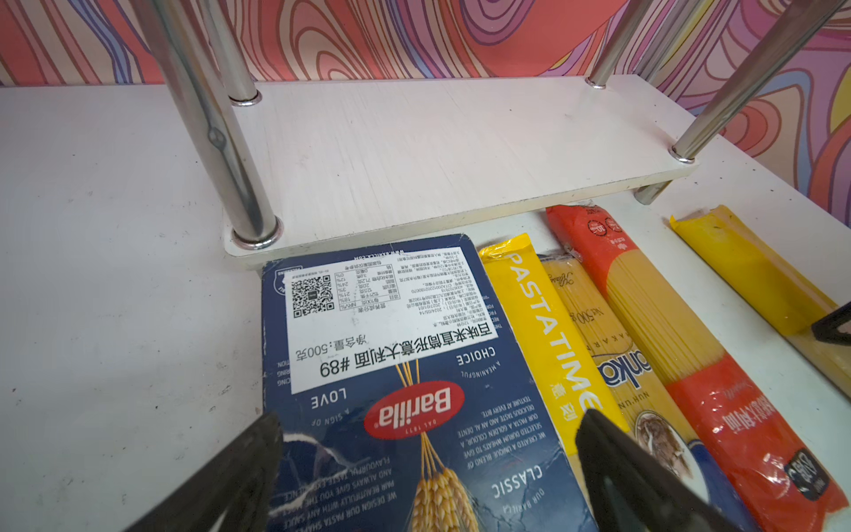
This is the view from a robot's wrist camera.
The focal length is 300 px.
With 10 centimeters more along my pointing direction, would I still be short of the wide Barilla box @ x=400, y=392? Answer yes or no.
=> no
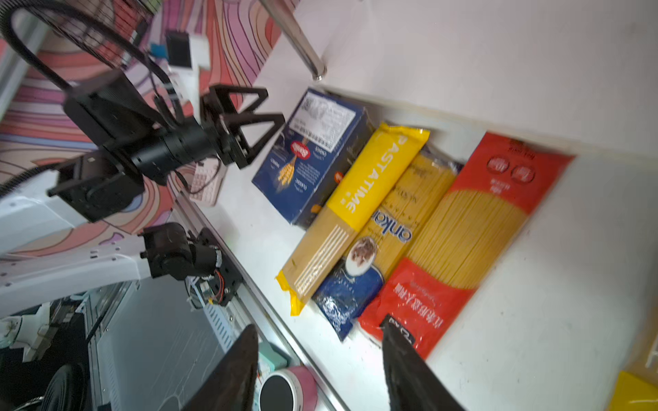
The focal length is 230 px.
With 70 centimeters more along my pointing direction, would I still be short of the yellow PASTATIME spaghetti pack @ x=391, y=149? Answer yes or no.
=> no
